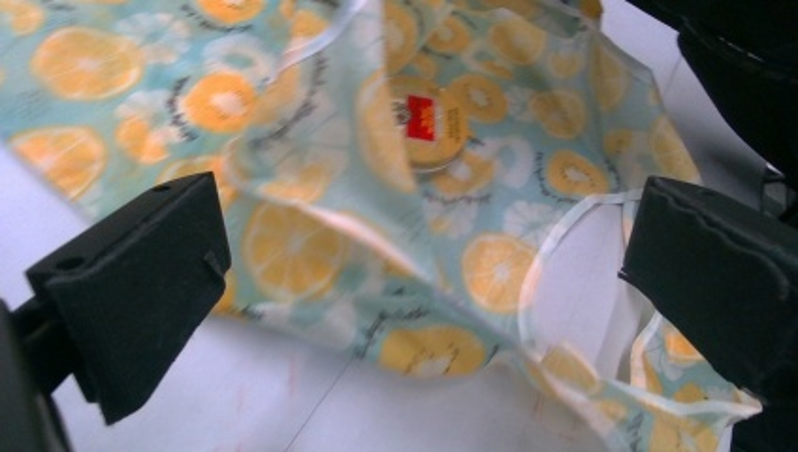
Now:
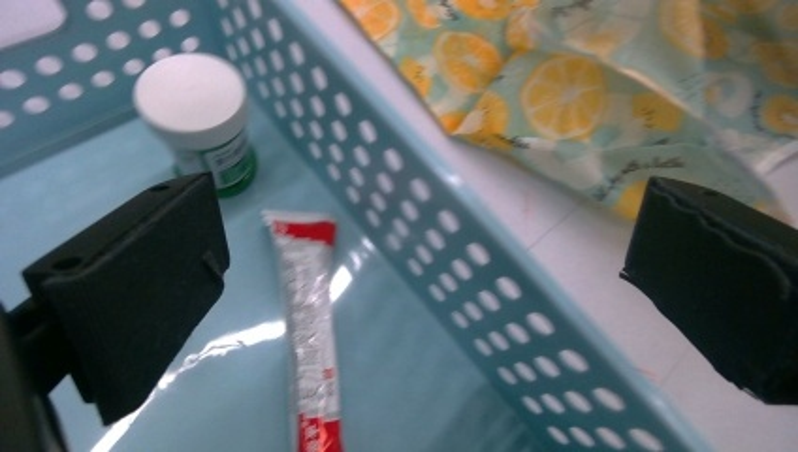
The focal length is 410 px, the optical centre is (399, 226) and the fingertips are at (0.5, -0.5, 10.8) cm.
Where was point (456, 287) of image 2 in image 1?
out of view
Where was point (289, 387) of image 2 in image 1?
out of view
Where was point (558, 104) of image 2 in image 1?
[285, 256]
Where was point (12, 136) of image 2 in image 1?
out of view
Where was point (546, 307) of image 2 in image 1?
out of view
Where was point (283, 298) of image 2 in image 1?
out of view
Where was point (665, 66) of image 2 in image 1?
[380, 203]
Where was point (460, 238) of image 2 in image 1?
out of view
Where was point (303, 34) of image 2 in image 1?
out of view
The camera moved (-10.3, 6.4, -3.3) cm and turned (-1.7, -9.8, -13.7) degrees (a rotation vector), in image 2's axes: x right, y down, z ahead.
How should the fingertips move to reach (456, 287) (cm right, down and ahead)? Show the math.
Match in image 1: out of view, so can't triangulate
Depth by eye ≈ 16.2 cm
Right of the camera = (x - centre x) × depth / focal length = (456 - 399) × 16.2 / 410 = 2.3 cm
Down from the camera = (y - centre y) × depth / focal length = (287 - 226) × 16.2 / 410 = 2.4 cm
Offset = (right, down, depth) - fingertips = (2.3, 2.4, 16.2) - (0.5, -0.5, 10.8) = (1.8, 2.9, 5.4) cm
Between the fingers? no
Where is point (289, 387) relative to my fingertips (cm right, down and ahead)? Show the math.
Match in image 1: out of view, so can't triangulate
Depth by eye ≈ 16.4 cm
Right of the camera = (x - centre x) × depth / focal length = (289 - 399) × 16.4 / 410 = -4.4 cm
Down from the camera = (y - centre y) × depth / focal length = (387 - 226) × 16.4 / 410 = 6.4 cm
Offset = (right, down, depth) - fingertips = (-4.4, 6.4, 16.4) - (0.5, -0.5, 10.8) = (-4.9, 6.9, 5.6) cm
Between the fingers? no
